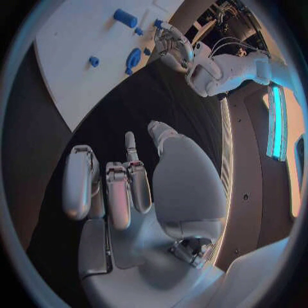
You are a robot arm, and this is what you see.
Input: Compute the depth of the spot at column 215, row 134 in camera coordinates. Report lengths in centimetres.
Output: 152.4 cm
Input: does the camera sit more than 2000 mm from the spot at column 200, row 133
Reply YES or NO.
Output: NO
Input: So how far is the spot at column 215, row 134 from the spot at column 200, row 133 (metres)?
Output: 0.696 m
